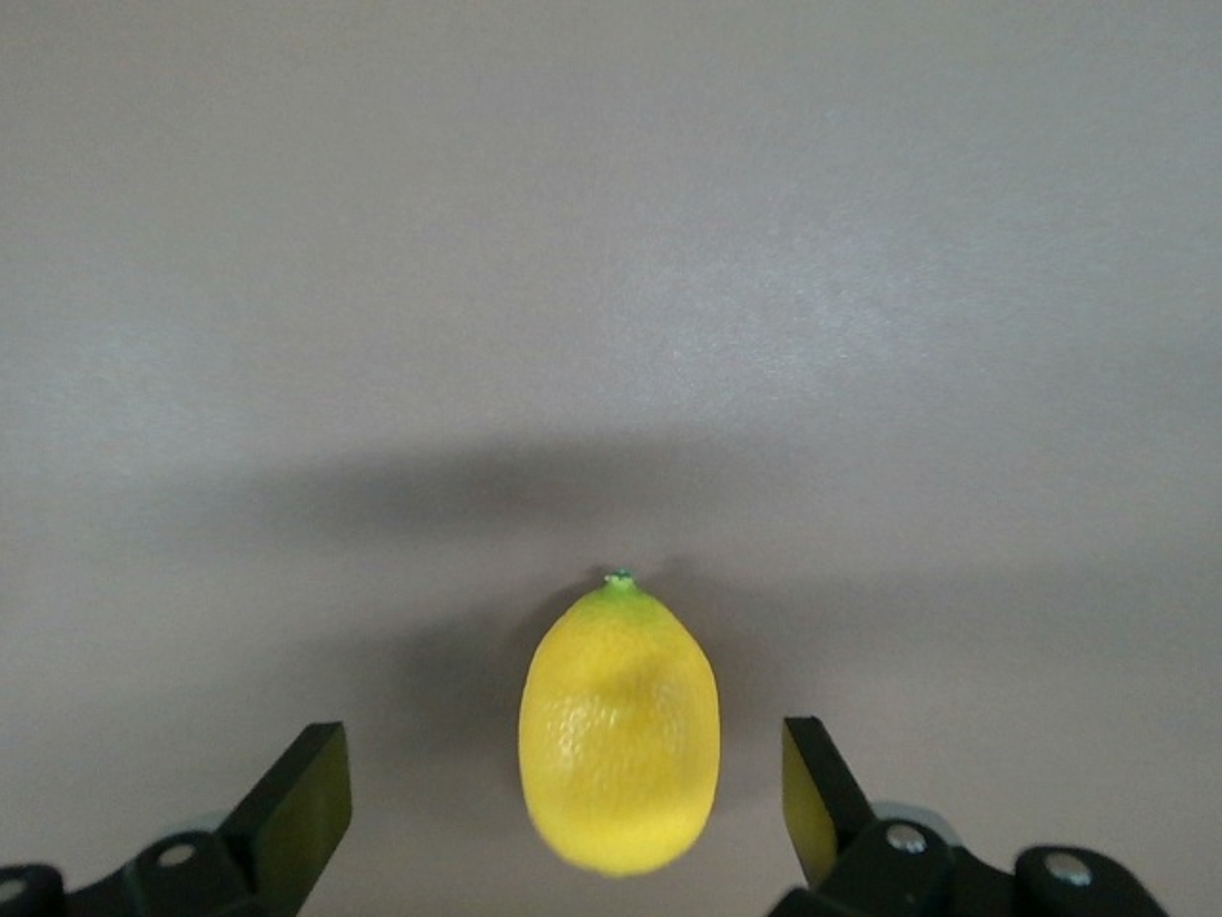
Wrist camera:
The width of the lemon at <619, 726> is 5.9 centimetres.
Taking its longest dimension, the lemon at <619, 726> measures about 8.8 centimetres.
